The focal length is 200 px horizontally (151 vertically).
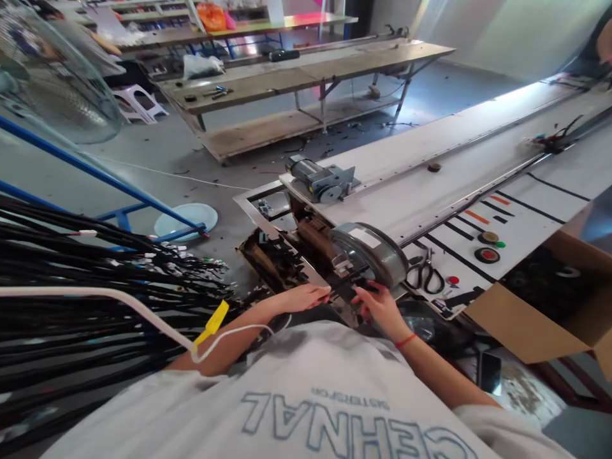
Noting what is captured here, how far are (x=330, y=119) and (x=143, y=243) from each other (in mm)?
2454

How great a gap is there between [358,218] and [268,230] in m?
0.30

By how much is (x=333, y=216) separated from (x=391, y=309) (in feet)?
1.30

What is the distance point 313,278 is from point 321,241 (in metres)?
0.34

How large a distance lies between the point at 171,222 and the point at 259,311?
1.91 meters

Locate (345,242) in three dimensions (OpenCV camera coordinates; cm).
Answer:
(9.2, 3.9, 45.5)

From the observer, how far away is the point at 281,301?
37.2 centimetres

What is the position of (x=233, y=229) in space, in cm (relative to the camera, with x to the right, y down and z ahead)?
(-60.9, 0.1, 178.9)

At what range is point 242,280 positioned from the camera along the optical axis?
5.097ft

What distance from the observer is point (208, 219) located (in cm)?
174.8

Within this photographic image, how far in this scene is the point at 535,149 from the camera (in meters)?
0.79

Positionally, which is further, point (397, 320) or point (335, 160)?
point (335, 160)

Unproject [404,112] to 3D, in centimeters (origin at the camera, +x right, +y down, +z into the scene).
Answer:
(124.5, -194.5, 239.4)

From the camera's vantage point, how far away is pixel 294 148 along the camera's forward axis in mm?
2256

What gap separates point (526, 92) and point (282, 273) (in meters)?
1.96

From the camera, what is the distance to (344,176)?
0.65 metres

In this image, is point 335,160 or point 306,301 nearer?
point 306,301

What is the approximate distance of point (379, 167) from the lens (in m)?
0.77

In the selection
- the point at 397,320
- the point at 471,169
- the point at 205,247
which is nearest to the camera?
the point at 397,320

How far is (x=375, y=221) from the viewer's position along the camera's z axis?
0.63m

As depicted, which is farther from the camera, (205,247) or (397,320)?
(205,247)

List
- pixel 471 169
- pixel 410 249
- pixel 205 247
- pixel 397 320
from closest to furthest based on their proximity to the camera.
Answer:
pixel 397 320, pixel 410 249, pixel 471 169, pixel 205 247

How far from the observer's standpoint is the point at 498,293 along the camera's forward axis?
1.944 feet
